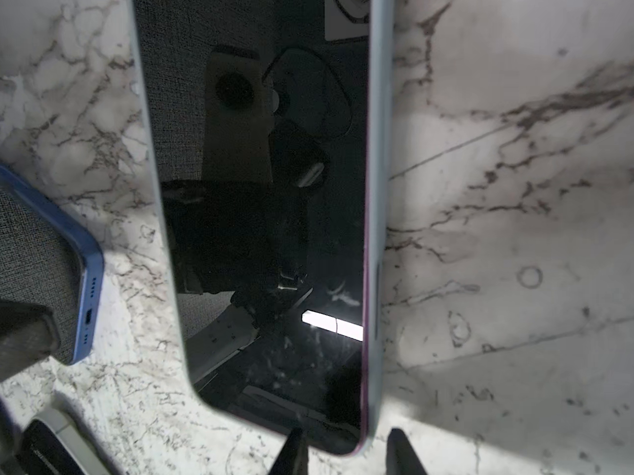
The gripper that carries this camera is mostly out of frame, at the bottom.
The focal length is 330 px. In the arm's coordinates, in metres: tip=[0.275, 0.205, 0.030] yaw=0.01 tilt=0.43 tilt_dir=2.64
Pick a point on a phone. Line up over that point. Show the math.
Phone: pixel (264, 62)
Spot straight below the gripper: (352, 433)
Offset right in the picture ≈ -0.023 m
Offset up in the picture ≈ 0.096 m
Picture right, in the arm's axes = (cos(yaw), sin(yaw)) = (cos(0.01), sin(0.01)) = (1.000, 0.010)
Picture up, in the arm's axes = (-sin(yaw), cos(yaw)) = (-0.010, 1.000)
Move = offset right * picture right + offset up * picture up = -0.023 * (1.000, 0.010) + 0.096 * (-0.010, 1.000) = (-0.024, 0.096) m
Goal = tip + move = (0.275, 0.205) + (-0.024, 0.096) = (0.251, 0.301) m
Length of the move = sqrt((-0.024)^2 + 0.096^2) = 0.099 m
Lined up to begin with (within 0.02 m)? 0.099 >= 0.02, so no
